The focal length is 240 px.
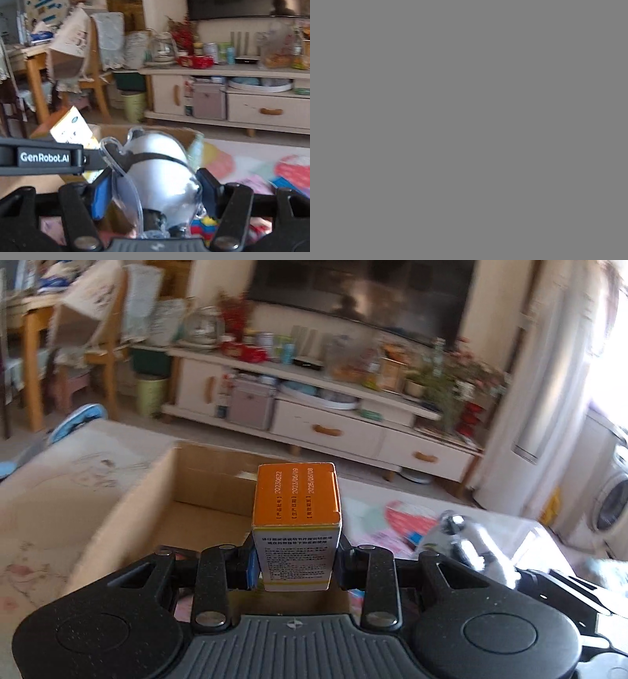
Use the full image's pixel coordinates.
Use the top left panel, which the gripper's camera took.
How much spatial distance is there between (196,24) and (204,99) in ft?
1.875

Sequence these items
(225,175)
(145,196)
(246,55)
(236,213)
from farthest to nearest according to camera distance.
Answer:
(246,55), (225,175), (145,196), (236,213)

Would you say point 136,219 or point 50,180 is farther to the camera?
point 50,180

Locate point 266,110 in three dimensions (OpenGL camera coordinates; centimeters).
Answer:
(62.0, 8.1, -121.7)

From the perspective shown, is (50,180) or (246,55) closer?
(50,180)

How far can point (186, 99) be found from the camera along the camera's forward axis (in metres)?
1.482

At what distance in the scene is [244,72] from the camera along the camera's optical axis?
4.035 ft

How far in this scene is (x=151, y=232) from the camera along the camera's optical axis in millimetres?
94

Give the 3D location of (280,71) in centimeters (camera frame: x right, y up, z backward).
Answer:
(68.1, 29.1, -113.0)

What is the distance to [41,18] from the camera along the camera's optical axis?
2.366 m

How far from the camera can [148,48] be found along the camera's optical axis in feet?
5.338

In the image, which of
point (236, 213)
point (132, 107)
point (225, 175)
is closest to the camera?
point (236, 213)

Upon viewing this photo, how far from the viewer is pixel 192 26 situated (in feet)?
5.053

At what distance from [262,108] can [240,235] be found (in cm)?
131.1

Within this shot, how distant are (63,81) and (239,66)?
4.209 ft

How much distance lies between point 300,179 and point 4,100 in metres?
1.930

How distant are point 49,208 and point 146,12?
1.839 metres

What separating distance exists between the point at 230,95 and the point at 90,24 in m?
1.014

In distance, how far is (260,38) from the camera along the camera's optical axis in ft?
4.000

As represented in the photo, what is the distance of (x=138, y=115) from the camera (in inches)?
70.17

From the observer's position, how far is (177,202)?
0.104 m

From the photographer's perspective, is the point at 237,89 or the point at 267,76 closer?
the point at 267,76

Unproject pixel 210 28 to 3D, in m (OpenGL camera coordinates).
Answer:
(0.377, 0.666, -1.498)
